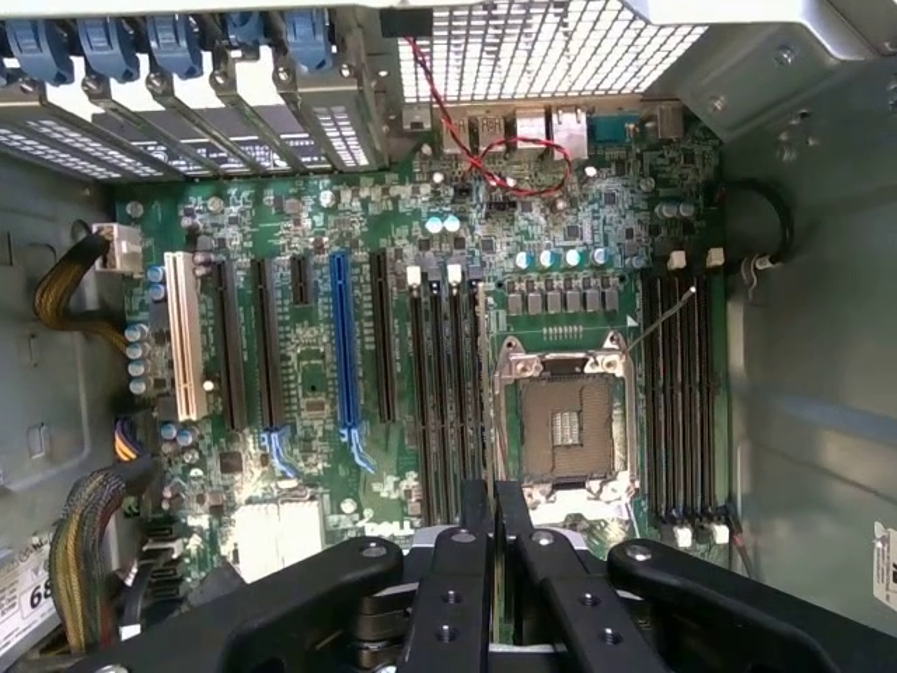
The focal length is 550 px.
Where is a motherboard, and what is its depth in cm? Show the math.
Pixel: (356, 344)
Endpoints: (130, 375), (725, 339)
Size in the image = √((725 - 130)² + (375 - 339)²) = 596 px
Actual size ≈ 32.1 cm
Depth = focal length × actual size / size in the image = 550 × 32.1 / 596 = 29.6 cm
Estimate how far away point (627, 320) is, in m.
0.302
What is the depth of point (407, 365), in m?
0.300
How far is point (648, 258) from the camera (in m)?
0.300
